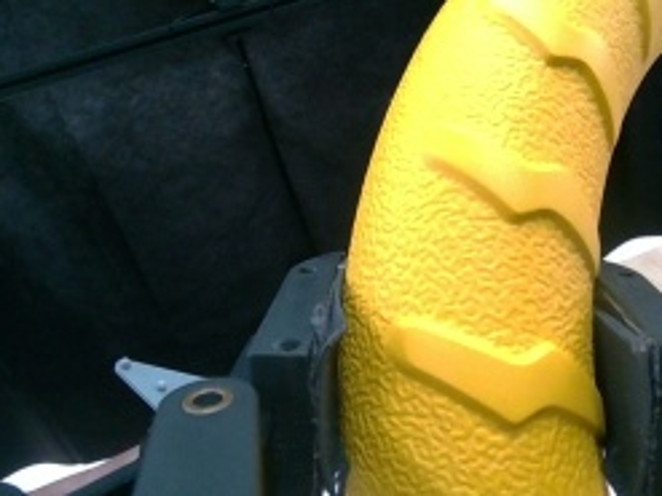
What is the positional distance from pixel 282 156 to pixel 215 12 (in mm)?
325

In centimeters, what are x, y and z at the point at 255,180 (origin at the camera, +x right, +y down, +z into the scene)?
(-16.1, -14.8, 133.5)

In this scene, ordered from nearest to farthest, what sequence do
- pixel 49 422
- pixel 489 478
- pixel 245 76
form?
pixel 489 478 → pixel 245 76 → pixel 49 422

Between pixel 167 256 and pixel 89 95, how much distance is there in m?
0.354

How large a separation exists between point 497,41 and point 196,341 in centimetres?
139.2

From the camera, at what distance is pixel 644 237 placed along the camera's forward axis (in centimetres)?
149.3

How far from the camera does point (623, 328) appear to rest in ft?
0.241

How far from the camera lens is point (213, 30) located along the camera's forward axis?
1149mm

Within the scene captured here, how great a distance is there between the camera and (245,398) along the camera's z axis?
70 mm

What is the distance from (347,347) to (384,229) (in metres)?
0.017

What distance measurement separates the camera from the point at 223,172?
1.311m

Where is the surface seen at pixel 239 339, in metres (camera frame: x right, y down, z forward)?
(-0.213, 0.219, 1.433)

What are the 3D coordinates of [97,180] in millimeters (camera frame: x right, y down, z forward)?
(-464, -134, 1255)

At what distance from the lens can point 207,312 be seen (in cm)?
139.1

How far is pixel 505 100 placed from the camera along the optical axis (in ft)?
0.249

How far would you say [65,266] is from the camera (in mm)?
1302

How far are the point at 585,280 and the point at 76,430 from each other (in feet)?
5.103

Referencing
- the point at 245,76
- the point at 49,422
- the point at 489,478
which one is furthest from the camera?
the point at 49,422

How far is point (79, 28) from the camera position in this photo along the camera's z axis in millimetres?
1160

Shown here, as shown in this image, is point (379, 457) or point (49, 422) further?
point (49, 422)

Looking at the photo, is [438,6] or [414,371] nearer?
[414,371]
